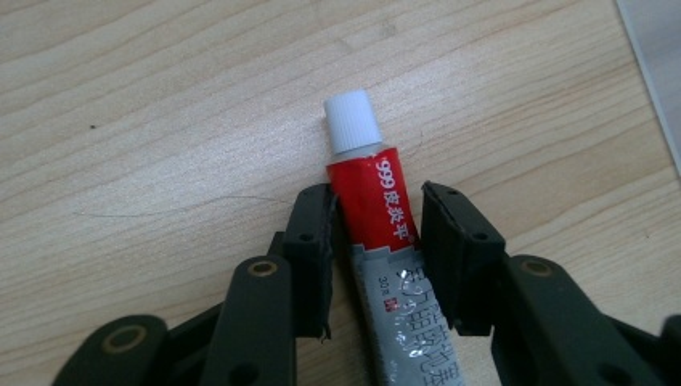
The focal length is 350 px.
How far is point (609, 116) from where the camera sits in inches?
4.86

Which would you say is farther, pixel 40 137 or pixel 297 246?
pixel 40 137

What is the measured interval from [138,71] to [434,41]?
0.318ft

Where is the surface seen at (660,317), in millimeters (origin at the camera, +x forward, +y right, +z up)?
(124, 114, -44)

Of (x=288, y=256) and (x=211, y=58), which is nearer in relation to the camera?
(x=288, y=256)

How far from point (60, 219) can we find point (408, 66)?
0.121 metres

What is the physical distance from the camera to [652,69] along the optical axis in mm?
124

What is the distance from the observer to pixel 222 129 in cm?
11.2

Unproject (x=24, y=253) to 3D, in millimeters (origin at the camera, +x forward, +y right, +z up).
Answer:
(106, -97, -18)

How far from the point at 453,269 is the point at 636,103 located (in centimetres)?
10.8

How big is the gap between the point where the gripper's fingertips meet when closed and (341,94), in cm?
4.1

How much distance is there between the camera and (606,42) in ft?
0.405

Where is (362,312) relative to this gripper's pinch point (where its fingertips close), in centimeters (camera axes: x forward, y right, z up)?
(0.1, -0.3, -3.2)

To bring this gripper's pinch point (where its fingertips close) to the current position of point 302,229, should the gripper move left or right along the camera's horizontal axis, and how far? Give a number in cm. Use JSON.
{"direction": "left", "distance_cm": 1.8}

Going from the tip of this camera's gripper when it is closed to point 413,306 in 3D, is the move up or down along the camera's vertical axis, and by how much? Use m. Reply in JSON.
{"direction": "down", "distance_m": 0.020}

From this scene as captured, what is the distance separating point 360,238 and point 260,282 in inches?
1.23

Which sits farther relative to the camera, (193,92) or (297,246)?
(193,92)

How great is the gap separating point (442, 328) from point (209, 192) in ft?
0.259

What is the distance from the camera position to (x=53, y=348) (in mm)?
107

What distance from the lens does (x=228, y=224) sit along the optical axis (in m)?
0.111

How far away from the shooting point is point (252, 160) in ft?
0.368

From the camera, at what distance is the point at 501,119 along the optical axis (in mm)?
120

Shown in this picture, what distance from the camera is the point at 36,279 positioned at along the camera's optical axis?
0.349 ft

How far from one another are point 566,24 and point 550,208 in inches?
2.56

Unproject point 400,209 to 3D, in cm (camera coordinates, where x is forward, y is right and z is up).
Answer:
(8.8, 1.5, -0.4)
